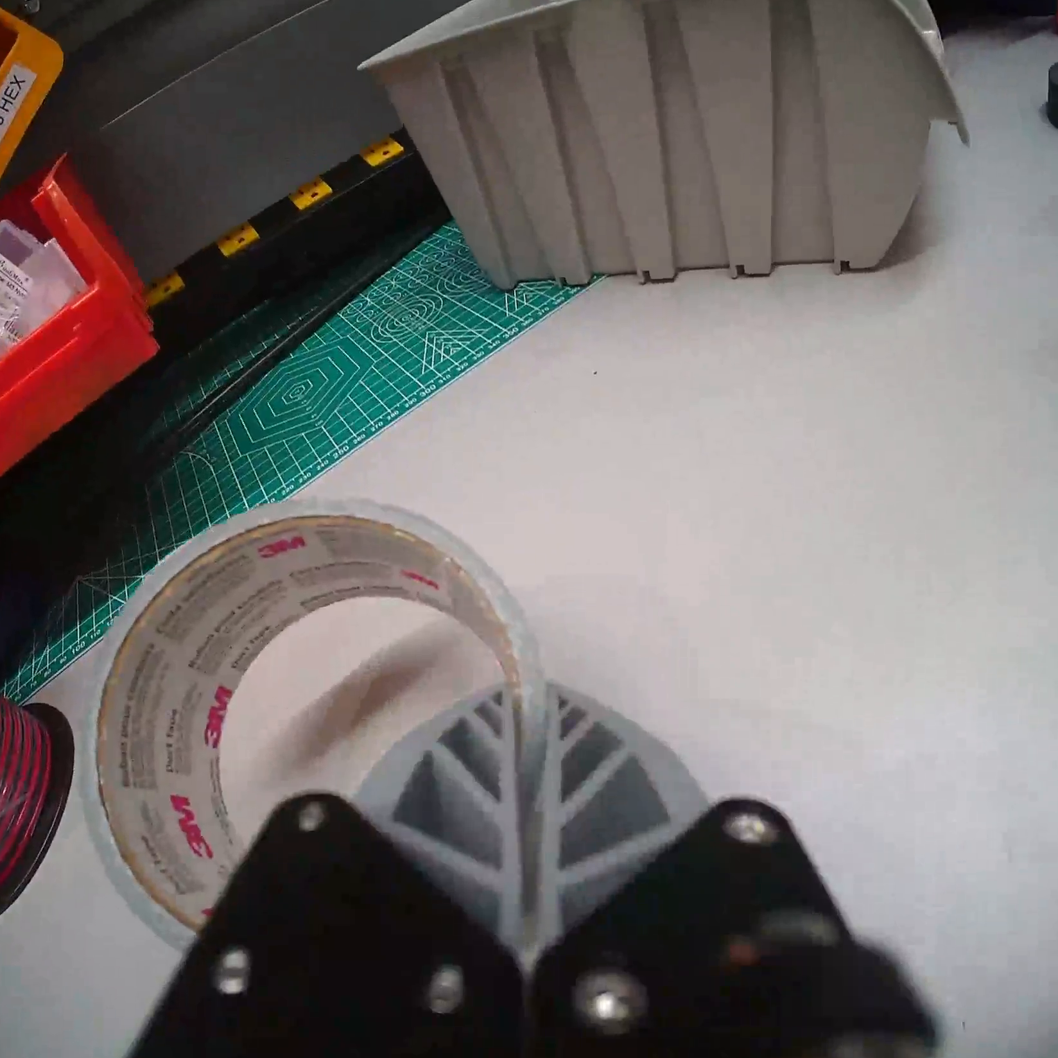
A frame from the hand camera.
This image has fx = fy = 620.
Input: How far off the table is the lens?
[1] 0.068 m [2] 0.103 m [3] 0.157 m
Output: [3] 0.157 m
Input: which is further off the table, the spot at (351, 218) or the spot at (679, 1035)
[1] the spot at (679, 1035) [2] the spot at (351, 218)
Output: [1] the spot at (679, 1035)
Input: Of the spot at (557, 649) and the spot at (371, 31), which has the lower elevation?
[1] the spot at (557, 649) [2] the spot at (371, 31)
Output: [1] the spot at (557, 649)
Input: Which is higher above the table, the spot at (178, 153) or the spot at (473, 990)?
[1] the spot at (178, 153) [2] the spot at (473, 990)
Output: [1] the spot at (178, 153)
